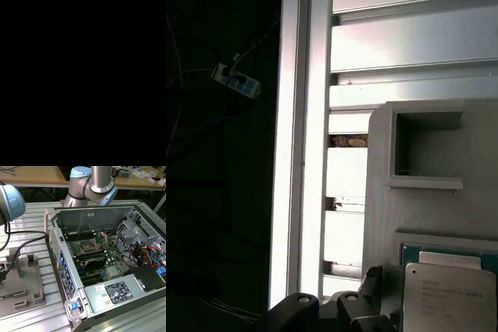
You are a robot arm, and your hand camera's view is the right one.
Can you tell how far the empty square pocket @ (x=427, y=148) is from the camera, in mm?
144 millimeters

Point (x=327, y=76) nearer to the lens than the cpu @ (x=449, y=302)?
no

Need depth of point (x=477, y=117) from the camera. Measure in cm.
13.7 centimeters

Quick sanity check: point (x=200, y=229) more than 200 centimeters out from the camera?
no

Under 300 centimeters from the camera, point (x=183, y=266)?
yes

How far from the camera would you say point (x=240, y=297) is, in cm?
105.6 centimeters

